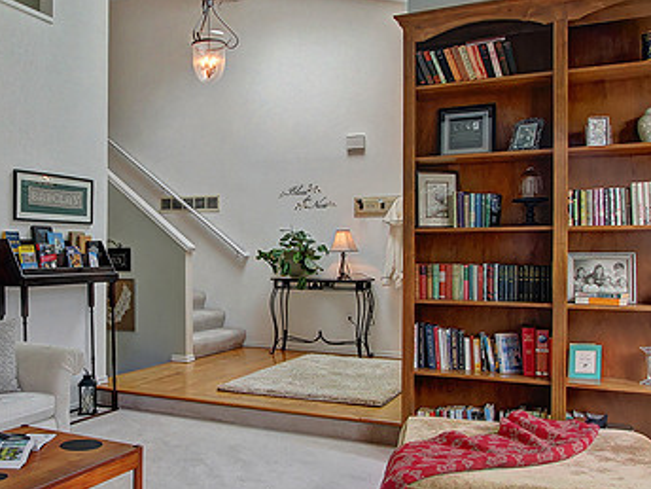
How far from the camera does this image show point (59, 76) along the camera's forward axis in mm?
4874

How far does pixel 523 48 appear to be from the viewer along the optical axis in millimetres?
4183

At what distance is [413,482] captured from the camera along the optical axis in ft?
7.81

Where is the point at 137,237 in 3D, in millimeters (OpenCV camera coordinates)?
(-1782, -63, 6542)

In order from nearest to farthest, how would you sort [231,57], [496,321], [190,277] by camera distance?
[496,321]
[190,277]
[231,57]

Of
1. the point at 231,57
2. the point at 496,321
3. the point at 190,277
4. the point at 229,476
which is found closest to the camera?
the point at 229,476

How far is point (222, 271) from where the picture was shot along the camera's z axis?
7.94m

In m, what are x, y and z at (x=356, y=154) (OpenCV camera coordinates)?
(0.29, -0.92, 7.49)

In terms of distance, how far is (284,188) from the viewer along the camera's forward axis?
7761 millimetres

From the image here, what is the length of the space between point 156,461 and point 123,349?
3059mm

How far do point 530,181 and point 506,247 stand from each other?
0.44m

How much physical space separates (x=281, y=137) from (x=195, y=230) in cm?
143

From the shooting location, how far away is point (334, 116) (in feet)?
25.0

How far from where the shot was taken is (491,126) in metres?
4.17

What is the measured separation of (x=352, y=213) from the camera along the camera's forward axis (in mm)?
7491

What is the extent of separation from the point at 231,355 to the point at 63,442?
178 inches

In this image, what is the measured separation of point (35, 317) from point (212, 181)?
368 cm

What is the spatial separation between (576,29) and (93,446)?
326 cm

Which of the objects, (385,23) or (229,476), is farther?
(385,23)

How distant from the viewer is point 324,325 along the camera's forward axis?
7.52 m

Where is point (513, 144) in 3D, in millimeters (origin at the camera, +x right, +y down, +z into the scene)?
(986, -533, 4052)

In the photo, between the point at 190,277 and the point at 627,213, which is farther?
the point at 190,277

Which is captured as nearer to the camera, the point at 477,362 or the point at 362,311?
the point at 477,362
